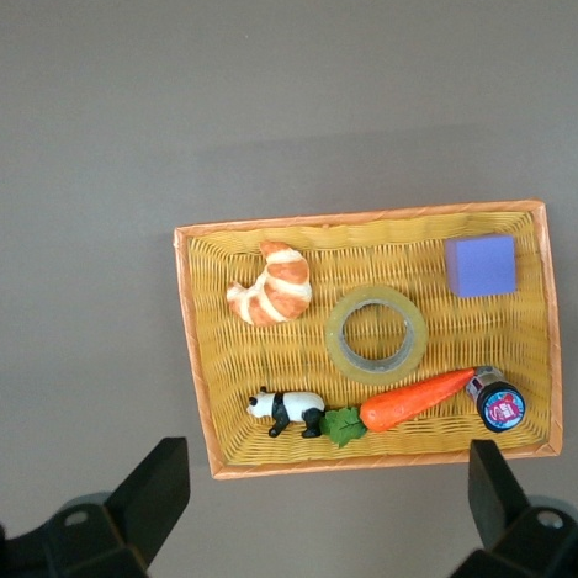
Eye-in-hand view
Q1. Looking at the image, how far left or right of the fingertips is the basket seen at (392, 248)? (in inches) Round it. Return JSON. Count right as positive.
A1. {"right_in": 2}

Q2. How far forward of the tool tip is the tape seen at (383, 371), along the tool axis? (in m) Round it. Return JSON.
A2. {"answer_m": 0.36}

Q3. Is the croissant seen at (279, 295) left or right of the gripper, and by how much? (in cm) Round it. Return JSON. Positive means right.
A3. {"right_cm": -8}

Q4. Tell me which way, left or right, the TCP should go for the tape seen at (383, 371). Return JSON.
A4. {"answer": "right"}

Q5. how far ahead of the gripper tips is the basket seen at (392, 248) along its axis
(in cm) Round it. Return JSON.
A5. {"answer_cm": 41}

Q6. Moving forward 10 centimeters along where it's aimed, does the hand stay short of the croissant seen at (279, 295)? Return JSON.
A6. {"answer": true}

